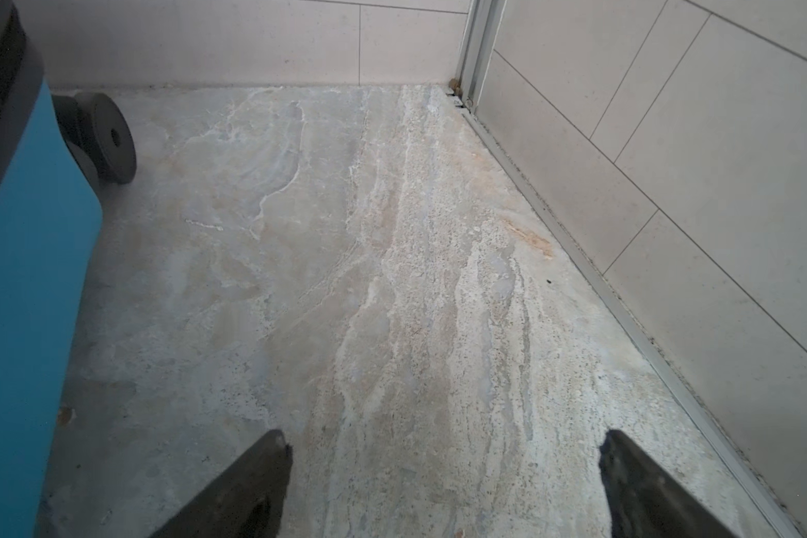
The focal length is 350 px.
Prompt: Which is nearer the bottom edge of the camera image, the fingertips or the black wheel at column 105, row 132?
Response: the fingertips

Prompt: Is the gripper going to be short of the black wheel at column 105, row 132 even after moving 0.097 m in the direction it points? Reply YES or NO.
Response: YES

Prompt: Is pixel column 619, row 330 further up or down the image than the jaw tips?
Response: up

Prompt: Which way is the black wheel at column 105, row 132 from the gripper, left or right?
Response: left

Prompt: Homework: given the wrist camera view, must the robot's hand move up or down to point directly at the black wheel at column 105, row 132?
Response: up

